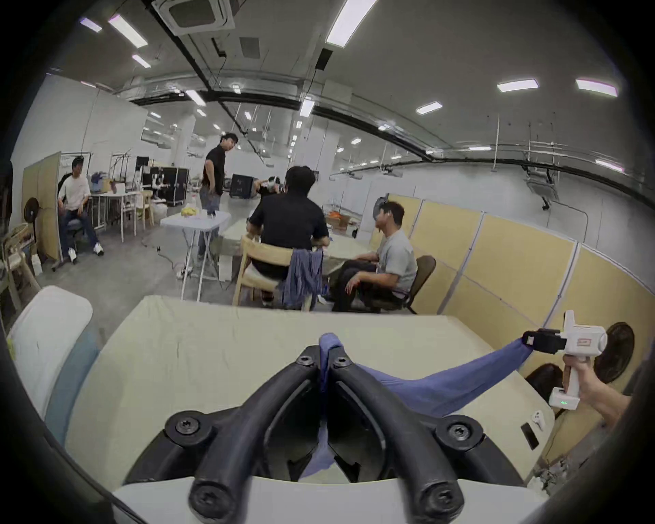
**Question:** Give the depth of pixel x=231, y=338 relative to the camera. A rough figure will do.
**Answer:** Pixel x=231, y=338 has a depth from the camera of 0.6 metres.

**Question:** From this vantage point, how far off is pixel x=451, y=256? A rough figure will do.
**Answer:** Pixel x=451, y=256 is at a depth of 1.8 metres.

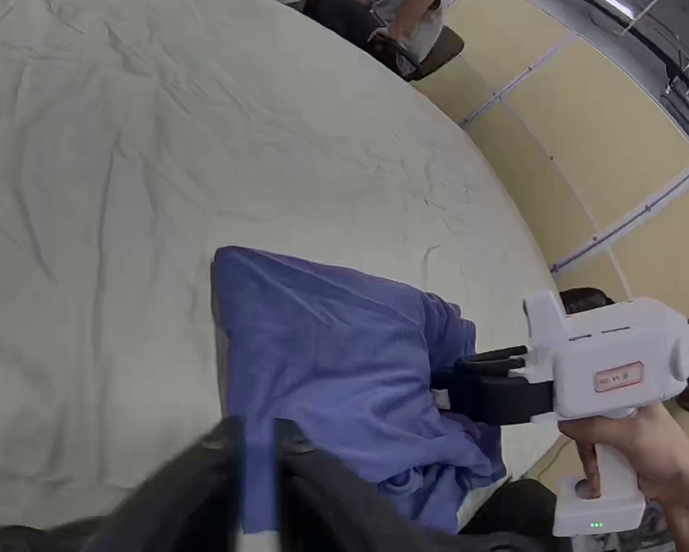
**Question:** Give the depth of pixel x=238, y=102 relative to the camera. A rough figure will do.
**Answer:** Pixel x=238, y=102 has a depth from the camera of 0.3 metres.

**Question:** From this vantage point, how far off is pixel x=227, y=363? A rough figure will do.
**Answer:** Pixel x=227, y=363 is at a depth of 0.2 metres.

